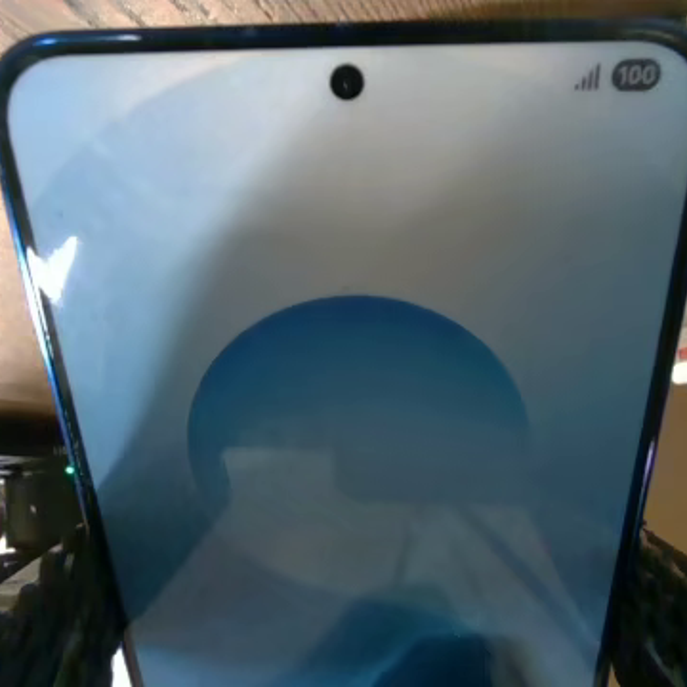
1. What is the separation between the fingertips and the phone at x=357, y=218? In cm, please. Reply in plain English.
Measured from the fingertips, the phone at x=357, y=218 is 5.5cm away.
